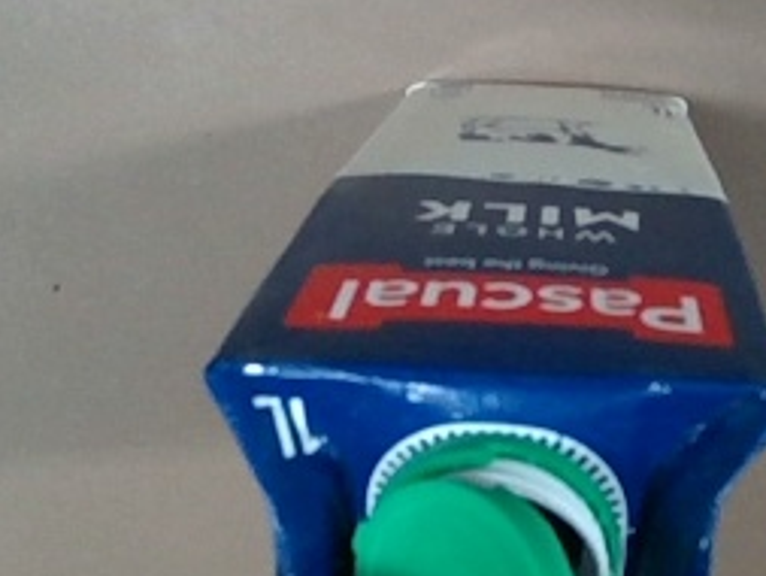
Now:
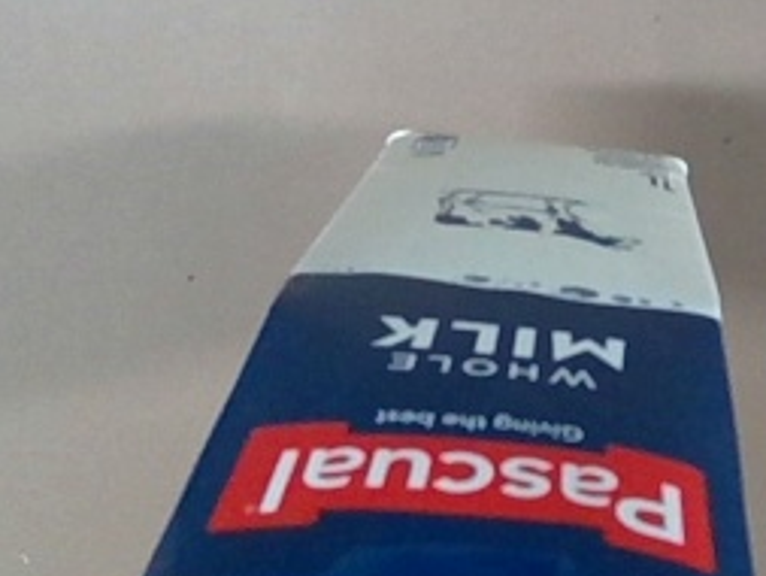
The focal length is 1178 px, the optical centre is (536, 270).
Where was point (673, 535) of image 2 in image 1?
moved
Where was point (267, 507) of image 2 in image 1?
moved
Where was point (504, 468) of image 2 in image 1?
moved
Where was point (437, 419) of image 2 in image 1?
moved
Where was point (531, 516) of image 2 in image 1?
moved
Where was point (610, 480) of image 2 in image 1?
moved
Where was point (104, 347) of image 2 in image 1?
out of view
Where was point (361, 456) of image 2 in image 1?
moved
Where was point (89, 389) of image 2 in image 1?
out of view
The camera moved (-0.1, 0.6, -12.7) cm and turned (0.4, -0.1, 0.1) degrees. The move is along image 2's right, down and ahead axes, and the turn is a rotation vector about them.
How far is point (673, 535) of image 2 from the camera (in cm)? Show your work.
In image 1: it moved, so can't triangulate
Depth ~ 12.3 cm
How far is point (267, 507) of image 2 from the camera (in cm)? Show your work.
In image 1: it moved, so can't triangulate
Depth ~ 12.2 cm
